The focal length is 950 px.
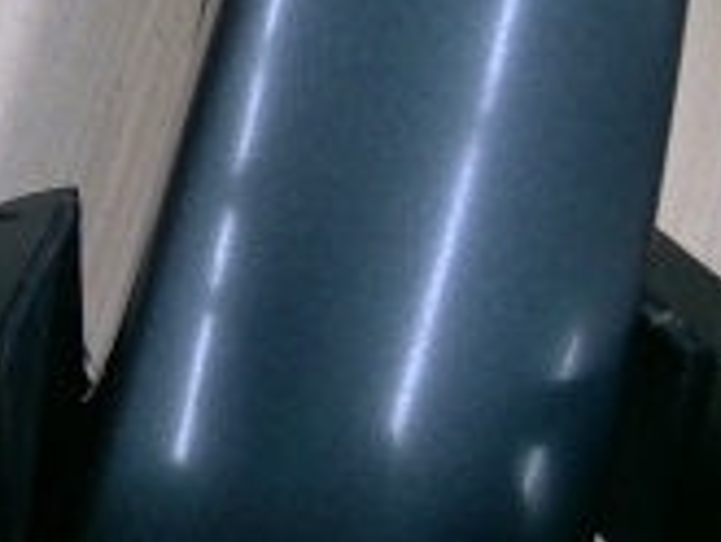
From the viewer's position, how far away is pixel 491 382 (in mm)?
75

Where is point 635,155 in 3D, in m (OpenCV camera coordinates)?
(0.022, -0.010, 0.081)

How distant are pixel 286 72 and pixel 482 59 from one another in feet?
0.051

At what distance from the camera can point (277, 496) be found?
0.240ft

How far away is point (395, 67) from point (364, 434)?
1.14 inches

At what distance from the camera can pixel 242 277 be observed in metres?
0.074

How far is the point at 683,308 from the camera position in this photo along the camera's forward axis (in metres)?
0.083

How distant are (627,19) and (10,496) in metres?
0.064

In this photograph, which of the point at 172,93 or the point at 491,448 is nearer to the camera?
the point at 491,448

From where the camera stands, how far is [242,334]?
0.243ft

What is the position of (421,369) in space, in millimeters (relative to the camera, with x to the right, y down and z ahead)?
(4, 8, 74)

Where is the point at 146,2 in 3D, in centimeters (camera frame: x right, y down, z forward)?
(-3.6, -4.5, 15.5)

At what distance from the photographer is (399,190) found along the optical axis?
7.5cm

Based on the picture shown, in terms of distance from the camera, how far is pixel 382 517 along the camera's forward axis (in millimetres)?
73

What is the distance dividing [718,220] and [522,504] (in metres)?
0.111

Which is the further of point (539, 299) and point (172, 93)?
point (172, 93)

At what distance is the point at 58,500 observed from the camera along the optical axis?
8.4 centimetres

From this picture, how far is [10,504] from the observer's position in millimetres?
74

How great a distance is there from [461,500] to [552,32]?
0.038 m
